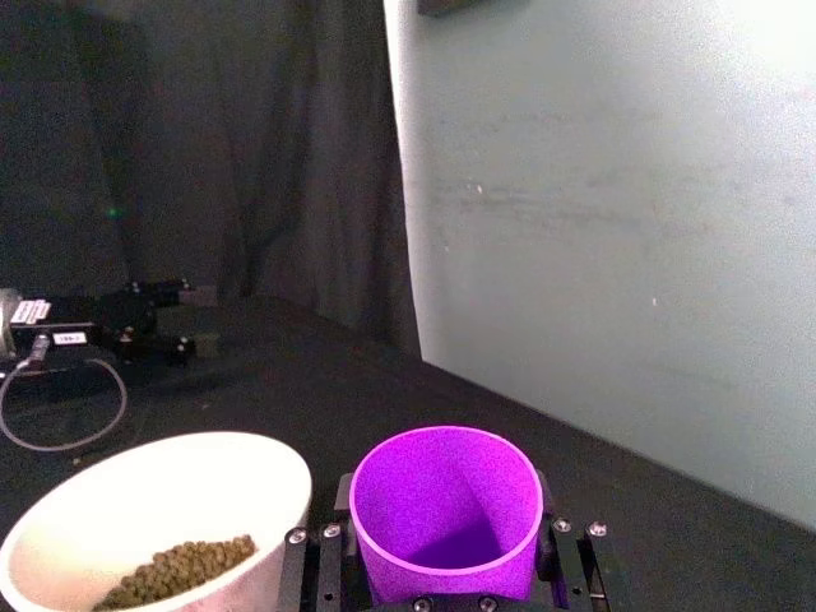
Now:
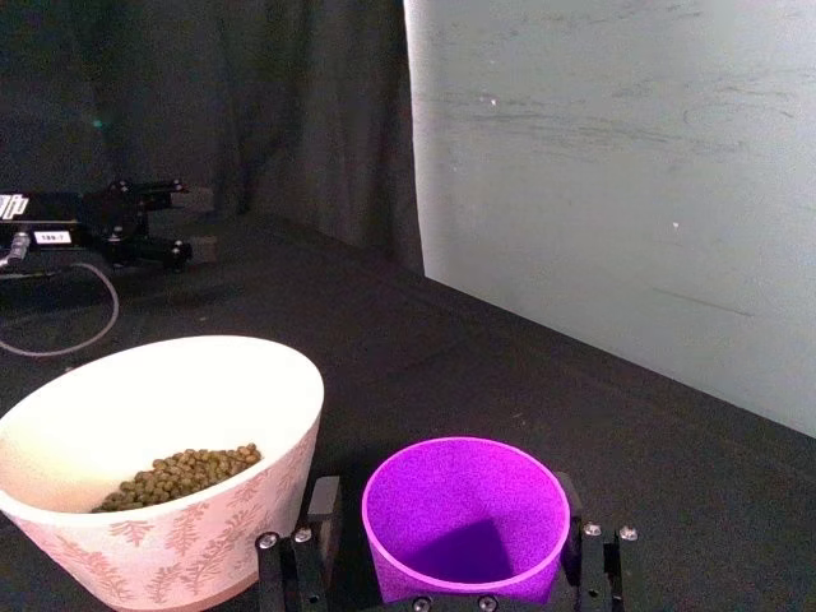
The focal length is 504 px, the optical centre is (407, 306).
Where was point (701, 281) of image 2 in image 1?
[683, 354]
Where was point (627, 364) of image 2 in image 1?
[606, 444]
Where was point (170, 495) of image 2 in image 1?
[168, 589]
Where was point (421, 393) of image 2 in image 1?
hidden
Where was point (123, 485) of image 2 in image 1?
[124, 579]
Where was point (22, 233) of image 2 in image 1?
[42, 336]
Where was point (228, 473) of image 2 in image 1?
[224, 565]
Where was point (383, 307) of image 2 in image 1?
[376, 391]
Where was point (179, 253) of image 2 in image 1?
[183, 350]
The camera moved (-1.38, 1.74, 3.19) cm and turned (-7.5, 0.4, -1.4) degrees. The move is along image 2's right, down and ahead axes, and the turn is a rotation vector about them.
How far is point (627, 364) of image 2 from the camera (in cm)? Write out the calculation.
Same point in image 1: (606, 444)
Lens distortion: small
With the camera's turn undone = (606, 444) rotated by (7.5, -0.4, 1.4) degrees = (594, 379)
Parallax in x = 594 - 627 = -33 px
Pixels from centre = 594 - 407 = 187 px
Depth = (focal length * move right - pixels from centre * move ahead) / parallax = (504 * (-1.38) - 187 * 3.19) / (-33) = (-695.52 - 596.53) / (-33) = -1292.05 / (-33) = 39.2 cm
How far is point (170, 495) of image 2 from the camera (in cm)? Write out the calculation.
Same point in image 1: (168, 589)
Lens distortion: small
With the camera's turn undone = (168, 589) rotated by (7.5, -0.4, 1.4) degrees = (173, 503)
Parallax in y = 503 - 495 = 8 px, too small to triangulate
Estimated depth: about 24.8 cm
